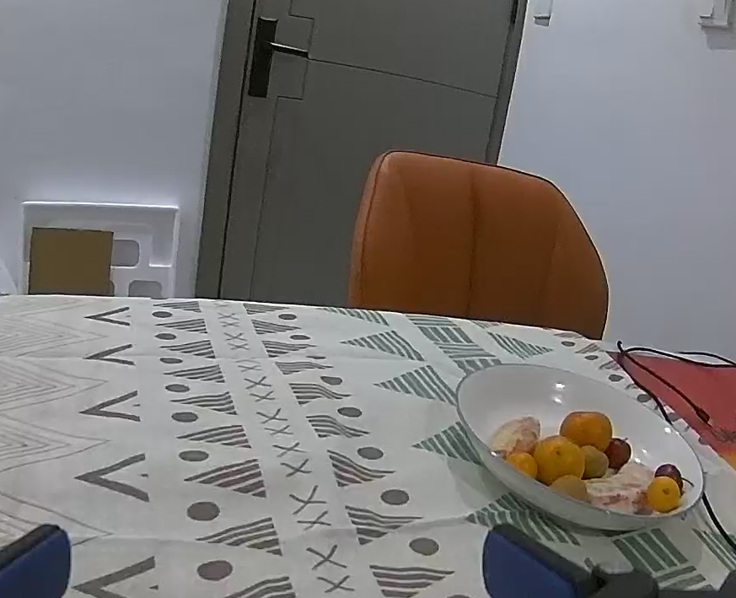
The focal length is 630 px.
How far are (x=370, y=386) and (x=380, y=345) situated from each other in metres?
0.096

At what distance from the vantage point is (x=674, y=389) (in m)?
0.637

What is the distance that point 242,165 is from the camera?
1.772m

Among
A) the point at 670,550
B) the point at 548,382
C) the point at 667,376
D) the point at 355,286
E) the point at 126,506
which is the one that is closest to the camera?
the point at 126,506

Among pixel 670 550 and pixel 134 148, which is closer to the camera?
pixel 670 550

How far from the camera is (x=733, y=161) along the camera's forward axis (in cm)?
108.7

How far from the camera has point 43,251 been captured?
63.47 inches

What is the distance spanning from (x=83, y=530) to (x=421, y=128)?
175.0cm

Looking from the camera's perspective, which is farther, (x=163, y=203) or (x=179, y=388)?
(x=163, y=203)

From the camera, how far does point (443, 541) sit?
35.3cm

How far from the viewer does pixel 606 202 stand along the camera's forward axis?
1486 millimetres

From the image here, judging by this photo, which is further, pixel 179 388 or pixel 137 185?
pixel 137 185

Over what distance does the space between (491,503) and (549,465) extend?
52 mm

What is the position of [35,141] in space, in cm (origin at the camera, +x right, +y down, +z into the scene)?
(-91.9, -47.6, 156.5)

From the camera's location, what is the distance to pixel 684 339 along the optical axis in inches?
47.72

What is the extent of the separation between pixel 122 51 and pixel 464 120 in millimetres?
1035

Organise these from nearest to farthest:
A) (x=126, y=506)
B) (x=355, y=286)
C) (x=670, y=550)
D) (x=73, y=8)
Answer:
1. (x=126, y=506)
2. (x=670, y=550)
3. (x=355, y=286)
4. (x=73, y=8)

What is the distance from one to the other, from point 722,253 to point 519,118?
906mm

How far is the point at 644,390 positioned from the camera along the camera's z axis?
2.034ft

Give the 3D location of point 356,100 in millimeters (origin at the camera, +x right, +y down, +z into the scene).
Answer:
(-23, -587, 1797)

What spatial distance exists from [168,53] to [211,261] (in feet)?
2.083

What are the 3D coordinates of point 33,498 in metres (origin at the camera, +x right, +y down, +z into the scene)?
(-0.187, 0.109, 0.303)

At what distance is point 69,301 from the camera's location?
572 mm
